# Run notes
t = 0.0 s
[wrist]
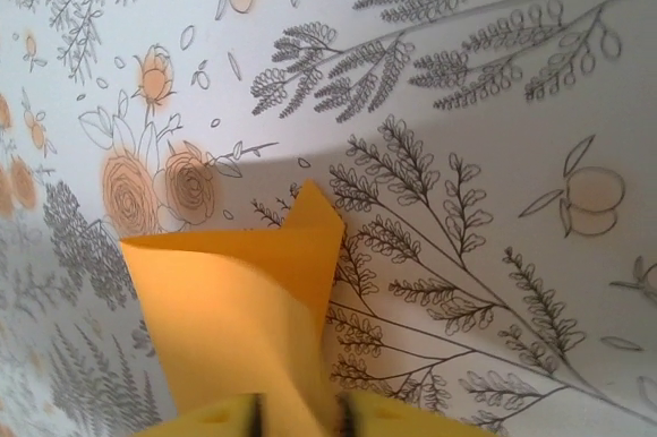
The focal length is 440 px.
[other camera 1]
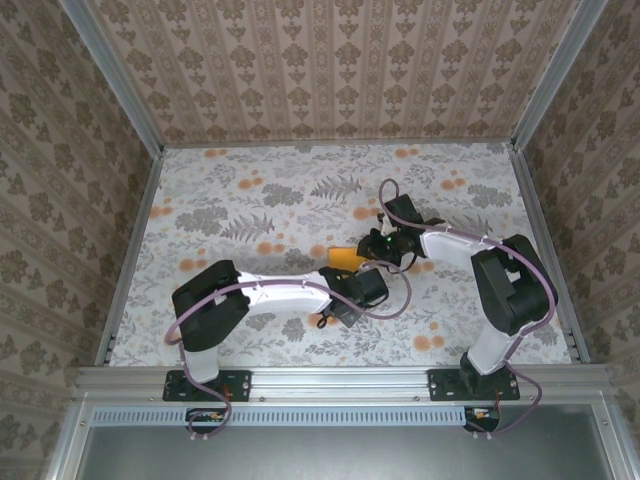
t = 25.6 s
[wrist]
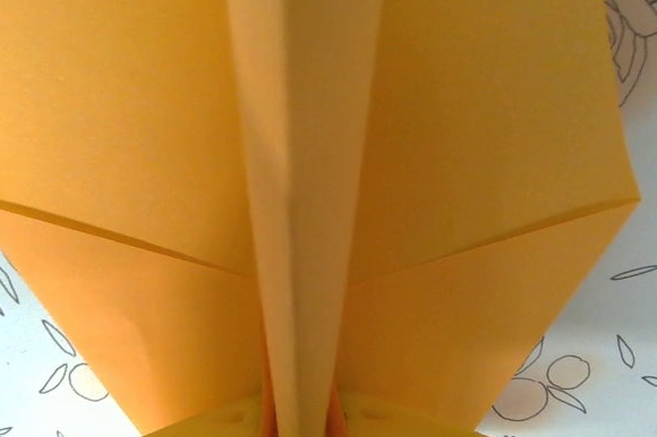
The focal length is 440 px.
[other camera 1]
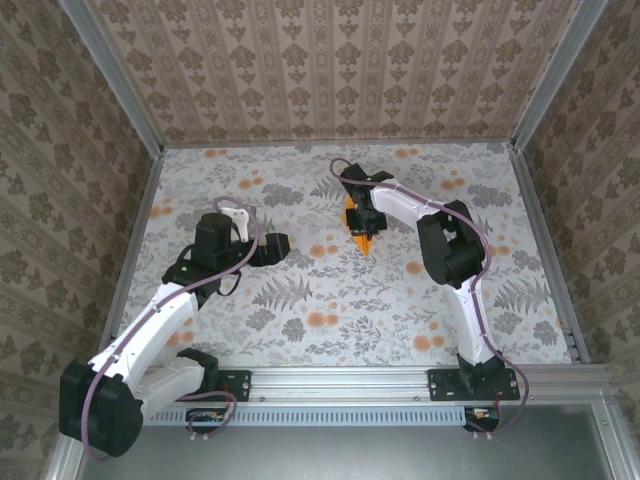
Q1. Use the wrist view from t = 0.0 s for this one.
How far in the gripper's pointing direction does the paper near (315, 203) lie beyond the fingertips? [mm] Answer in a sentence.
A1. The along-axis distance from the fingertips to the paper near (315, 203) works out to 48 millimeters.

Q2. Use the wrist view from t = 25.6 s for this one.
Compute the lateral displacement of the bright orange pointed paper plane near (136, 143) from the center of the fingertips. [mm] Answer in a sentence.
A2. Centering the tool tip on the bright orange pointed paper plane near (136, 143) calls for a sideways translation of 28 millimeters left.

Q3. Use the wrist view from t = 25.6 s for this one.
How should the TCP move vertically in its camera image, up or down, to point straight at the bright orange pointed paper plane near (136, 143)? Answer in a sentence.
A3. To point straight at the bright orange pointed paper plane near (136, 143), the robot's hand shifts in its camera picture up.

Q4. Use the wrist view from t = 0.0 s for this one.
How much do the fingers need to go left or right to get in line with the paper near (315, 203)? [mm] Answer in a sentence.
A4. The arm's lateral step to align the jaws with the paper near (315, 203) is 4 millimeters right.

